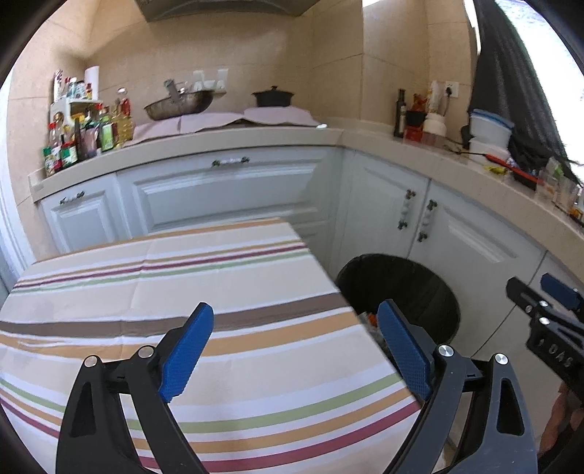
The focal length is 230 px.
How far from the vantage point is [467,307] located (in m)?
0.403

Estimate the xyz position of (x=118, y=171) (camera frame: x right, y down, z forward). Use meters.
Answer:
(-0.558, -0.231, 0.513)

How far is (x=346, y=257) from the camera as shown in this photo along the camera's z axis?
3.019 ft

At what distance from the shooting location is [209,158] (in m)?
0.624

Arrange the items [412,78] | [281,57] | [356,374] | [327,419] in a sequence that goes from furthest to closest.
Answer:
[281,57] → [412,78] → [356,374] → [327,419]

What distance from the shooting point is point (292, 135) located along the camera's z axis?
0.672 m

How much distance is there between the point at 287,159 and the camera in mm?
725

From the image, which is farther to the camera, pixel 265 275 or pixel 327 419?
pixel 265 275

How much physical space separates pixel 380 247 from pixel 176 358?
715 mm

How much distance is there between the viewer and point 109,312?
0.228 metres

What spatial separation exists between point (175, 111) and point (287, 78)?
697mm

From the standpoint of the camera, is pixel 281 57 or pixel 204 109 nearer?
pixel 204 109

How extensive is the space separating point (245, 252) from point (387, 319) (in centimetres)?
30.6

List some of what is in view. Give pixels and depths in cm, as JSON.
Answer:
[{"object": "wok", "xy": [179, 102], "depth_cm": 61.5}, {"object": "striped tablecloth", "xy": [182, 291], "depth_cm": 28.5}, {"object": "pot", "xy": [273, 96], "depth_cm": 80.6}]

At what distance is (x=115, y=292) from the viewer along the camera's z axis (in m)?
0.263

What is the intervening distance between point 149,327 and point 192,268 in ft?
0.418

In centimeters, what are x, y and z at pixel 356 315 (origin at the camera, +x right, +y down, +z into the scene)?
(7.6, 8.9, 26.4)

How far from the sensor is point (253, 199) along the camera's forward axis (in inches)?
30.09
